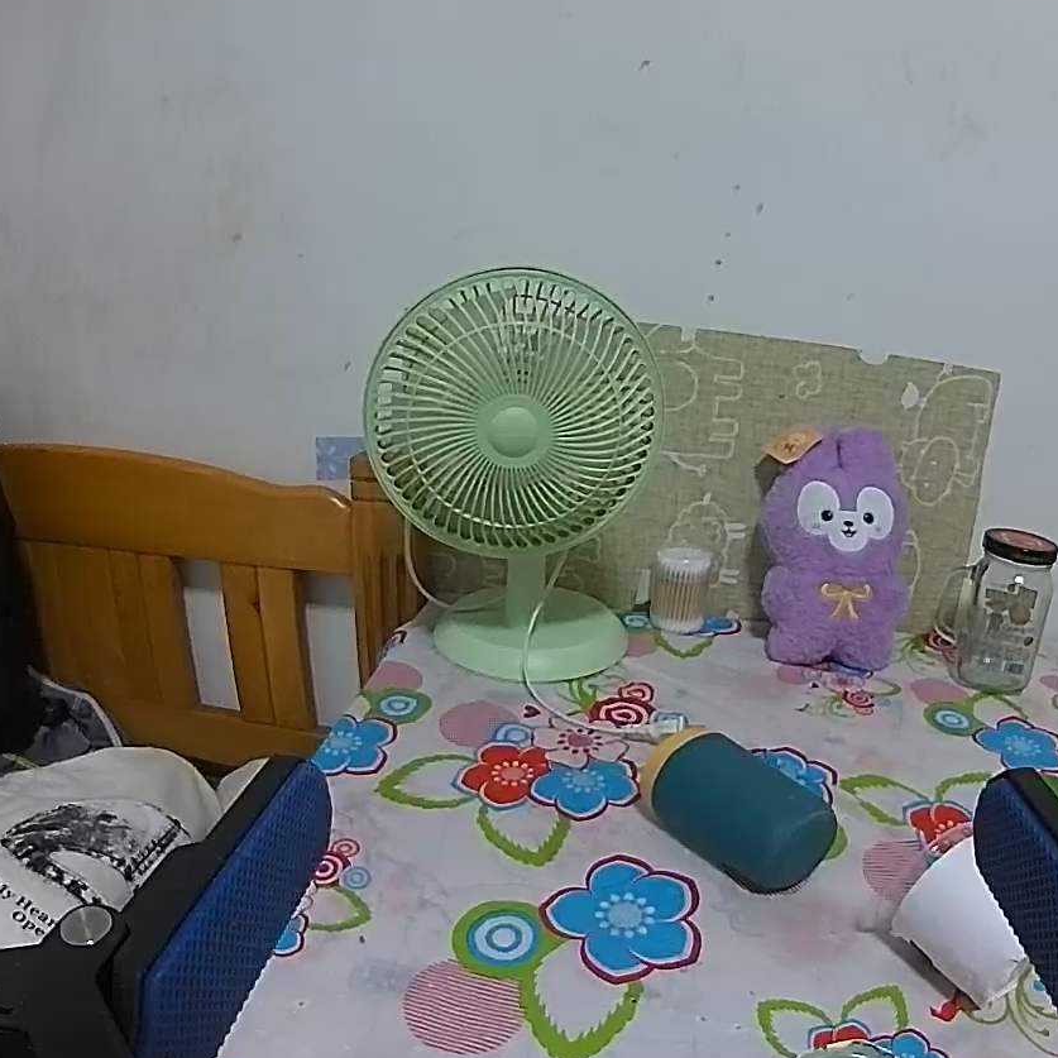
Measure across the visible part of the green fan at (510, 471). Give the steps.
Physical span ≈ 20.1 cm
Edges: (368, 449), (634, 491)
Apparent span = sqrt((634 - 368)^2 + (491 - 449)^2) = 269 px
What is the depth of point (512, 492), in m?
0.548
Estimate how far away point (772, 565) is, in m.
0.726
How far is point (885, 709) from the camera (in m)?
0.626
